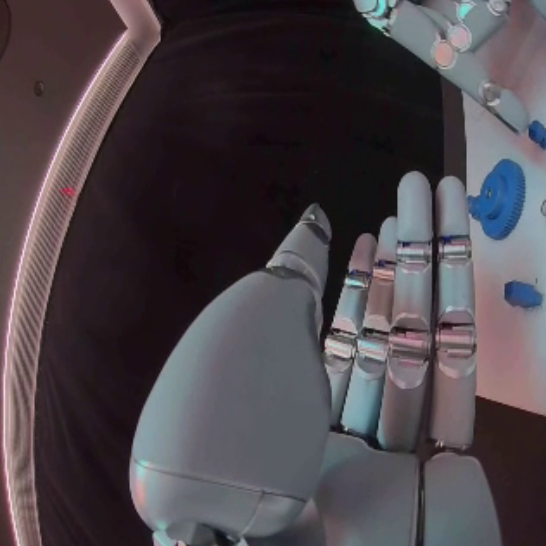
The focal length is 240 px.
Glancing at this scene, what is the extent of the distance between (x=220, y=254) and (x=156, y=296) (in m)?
0.258

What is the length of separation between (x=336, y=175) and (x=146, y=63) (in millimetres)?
1118

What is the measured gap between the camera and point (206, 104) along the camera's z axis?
0.809 metres

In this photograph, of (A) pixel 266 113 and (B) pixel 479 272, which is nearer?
(B) pixel 479 272

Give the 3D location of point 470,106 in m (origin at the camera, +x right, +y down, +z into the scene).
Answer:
(0.275, -0.199, 0.230)

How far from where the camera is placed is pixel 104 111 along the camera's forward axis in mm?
913

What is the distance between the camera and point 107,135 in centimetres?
93.9

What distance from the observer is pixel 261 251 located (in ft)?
2.224

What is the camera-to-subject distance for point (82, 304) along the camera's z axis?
0.832 metres

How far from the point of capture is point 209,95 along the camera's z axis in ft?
2.664

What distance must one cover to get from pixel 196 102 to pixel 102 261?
624mm

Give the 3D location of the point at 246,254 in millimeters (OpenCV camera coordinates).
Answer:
(-78, -43, 688)

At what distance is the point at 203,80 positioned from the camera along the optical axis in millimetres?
836

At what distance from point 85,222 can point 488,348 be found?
4.330ft

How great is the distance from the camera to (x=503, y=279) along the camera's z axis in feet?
0.492

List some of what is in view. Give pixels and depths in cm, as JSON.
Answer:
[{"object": "blue gear", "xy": [495, 196], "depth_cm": 15.3}]

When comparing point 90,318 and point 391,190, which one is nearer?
point 391,190

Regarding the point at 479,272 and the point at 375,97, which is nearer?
the point at 479,272
